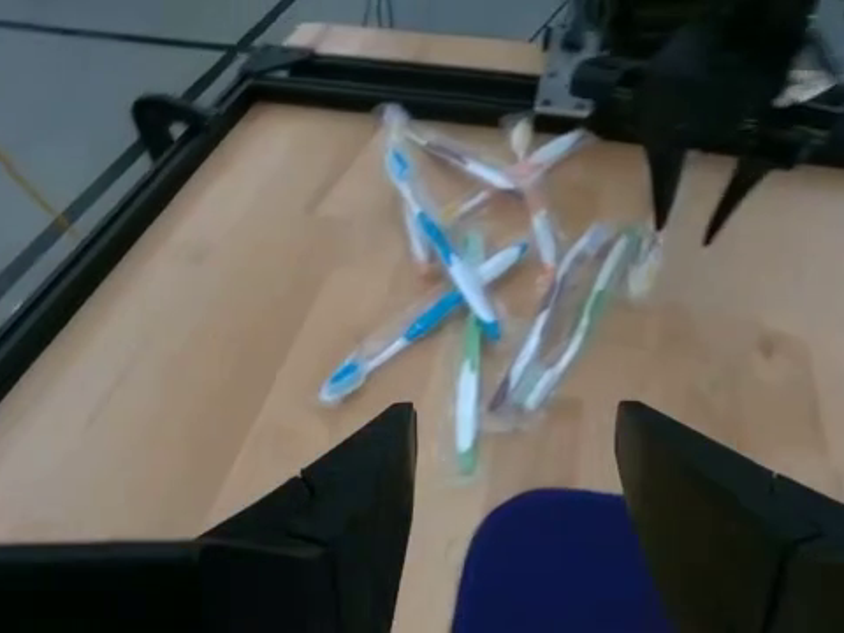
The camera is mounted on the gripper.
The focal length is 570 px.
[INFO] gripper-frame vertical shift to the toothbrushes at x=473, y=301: Down 5.8 centimetres.
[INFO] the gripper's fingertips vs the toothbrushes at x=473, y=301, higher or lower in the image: Lower.
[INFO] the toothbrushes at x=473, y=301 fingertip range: 26.0 centimetres.
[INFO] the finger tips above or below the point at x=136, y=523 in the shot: Above.
